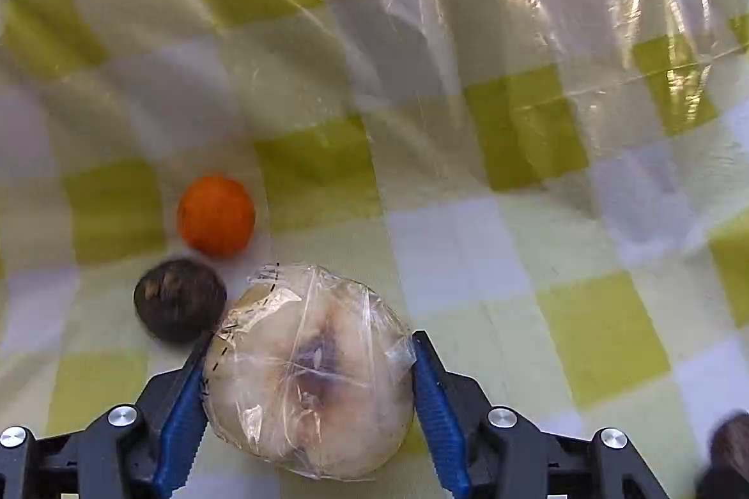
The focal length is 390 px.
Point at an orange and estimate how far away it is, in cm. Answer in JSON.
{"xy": [216, 216], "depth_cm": 18.2}
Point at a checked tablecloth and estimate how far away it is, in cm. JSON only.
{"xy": [603, 331], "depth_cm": 13.7}
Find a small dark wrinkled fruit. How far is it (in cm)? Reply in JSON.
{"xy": [179, 299], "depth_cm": 15.9}
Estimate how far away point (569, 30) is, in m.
0.152
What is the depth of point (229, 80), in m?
0.168
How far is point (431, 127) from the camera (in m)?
0.189
